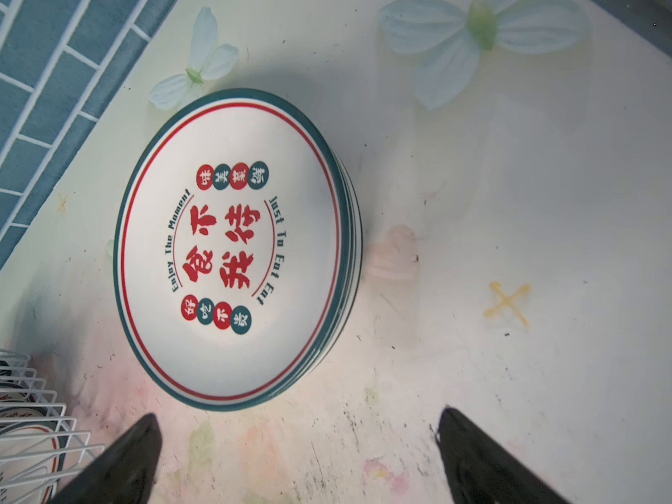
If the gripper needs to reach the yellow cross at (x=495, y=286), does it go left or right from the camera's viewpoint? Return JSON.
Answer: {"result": "right"}
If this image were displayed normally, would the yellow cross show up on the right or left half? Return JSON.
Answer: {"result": "right"}
